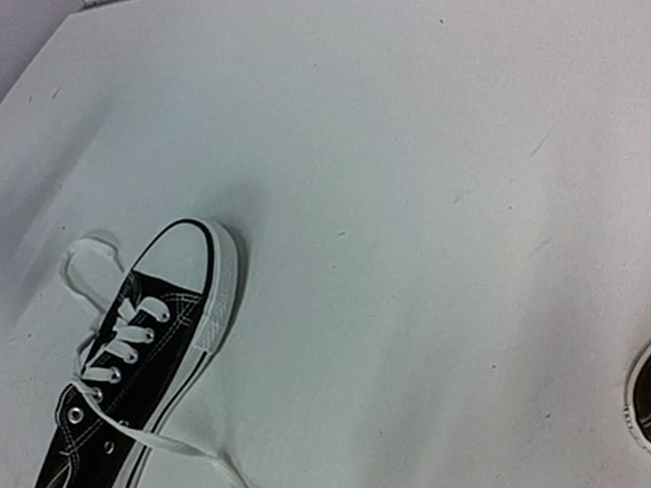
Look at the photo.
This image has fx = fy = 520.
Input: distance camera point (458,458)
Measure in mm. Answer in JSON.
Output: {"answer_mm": 255}
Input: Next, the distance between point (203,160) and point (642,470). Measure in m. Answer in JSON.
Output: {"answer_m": 0.391}
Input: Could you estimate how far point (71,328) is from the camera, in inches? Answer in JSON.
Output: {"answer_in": 15.2}
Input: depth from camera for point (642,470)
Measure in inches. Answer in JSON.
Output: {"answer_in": 8.6}
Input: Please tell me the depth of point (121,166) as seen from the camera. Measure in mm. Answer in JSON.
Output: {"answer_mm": 468}
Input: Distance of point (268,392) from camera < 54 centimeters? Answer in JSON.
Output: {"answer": true}
